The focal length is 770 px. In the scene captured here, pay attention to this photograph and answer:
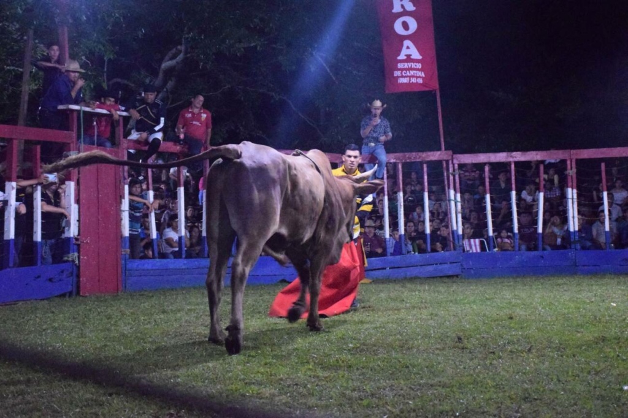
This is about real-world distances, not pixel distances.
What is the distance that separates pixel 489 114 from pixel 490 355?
13577mm

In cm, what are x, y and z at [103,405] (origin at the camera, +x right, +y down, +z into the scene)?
(-122, 114, 445)

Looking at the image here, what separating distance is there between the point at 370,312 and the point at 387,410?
3833 mm

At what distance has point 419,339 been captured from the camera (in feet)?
20.3

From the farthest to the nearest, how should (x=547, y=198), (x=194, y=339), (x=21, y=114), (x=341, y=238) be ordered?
(x=547, y=198) → (x=21, y=114) → (x=341, y=238) → (x=194, y=339)

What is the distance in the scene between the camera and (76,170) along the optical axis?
1017 cm

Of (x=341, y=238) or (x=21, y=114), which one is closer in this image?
(x=341, y=238)

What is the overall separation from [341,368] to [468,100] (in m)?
14.6

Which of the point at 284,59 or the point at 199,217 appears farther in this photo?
the point at 284,59

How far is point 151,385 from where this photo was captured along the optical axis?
470cm

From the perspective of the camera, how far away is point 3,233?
30.5ft

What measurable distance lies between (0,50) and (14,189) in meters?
5.37

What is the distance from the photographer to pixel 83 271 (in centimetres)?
995

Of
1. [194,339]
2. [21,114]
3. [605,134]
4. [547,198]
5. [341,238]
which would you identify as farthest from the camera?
[605,134]

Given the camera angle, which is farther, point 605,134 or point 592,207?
point 605,134

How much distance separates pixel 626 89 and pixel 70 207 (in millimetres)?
13310

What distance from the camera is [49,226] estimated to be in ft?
33.2

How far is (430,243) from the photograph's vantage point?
14047 mm

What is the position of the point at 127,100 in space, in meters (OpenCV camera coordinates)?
(-4.10, -2.37, 16.88)

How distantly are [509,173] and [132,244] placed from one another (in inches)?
312

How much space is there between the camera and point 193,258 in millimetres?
11406

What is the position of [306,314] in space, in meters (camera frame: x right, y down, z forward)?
(-0.07, 1.11, 8.13)

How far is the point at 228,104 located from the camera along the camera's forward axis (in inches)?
696
